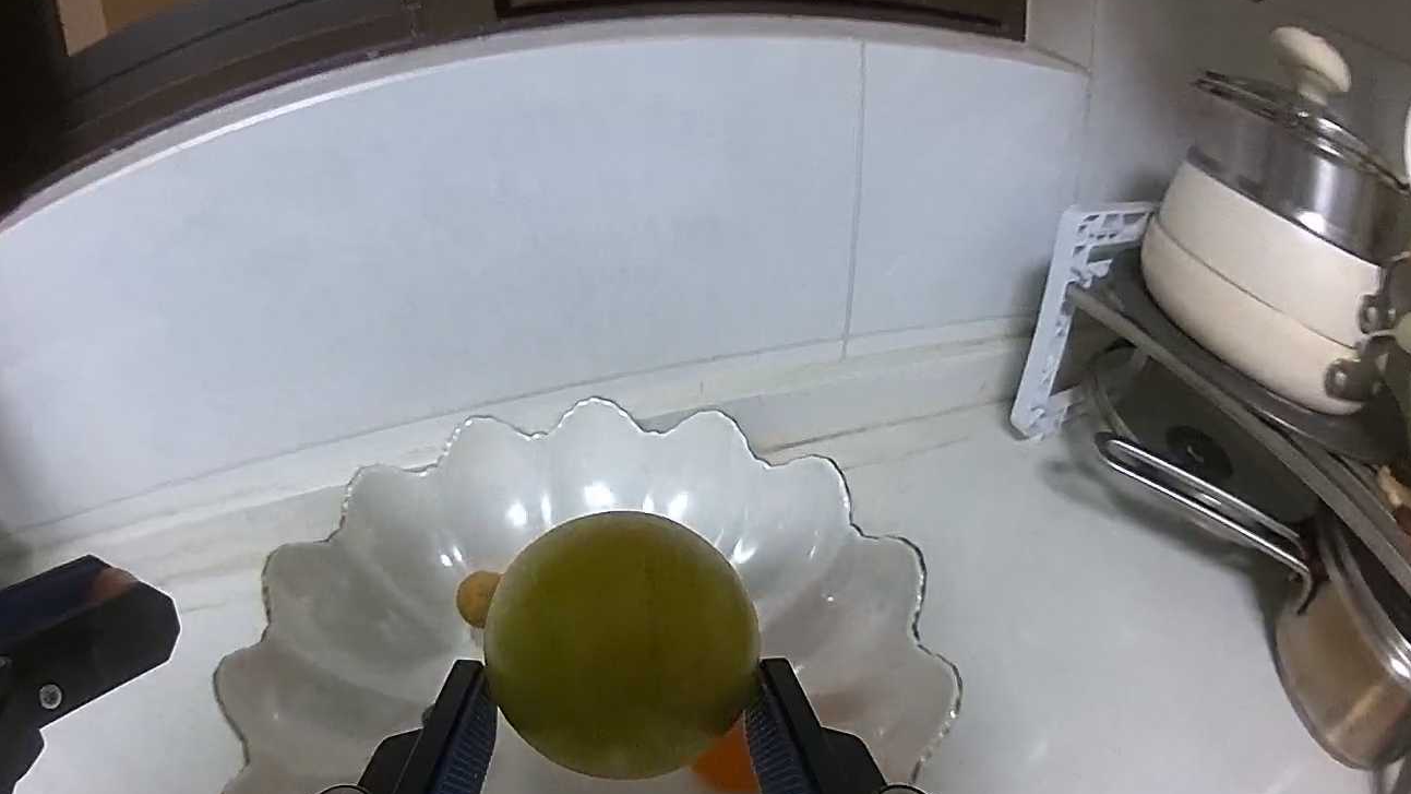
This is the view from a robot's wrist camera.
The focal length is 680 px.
How wide is the round yellow-green fruit at column 619, row 637, for grasping purposes?

4.4cm

Find the distance between the small tan round fruit at column 474, row 582 and the camera.

31.3cm

Estimate the true distance between the small tan round fruit at column 474, row 582 and the round yellow-green fruit at column 619, row 637.

22.8cm

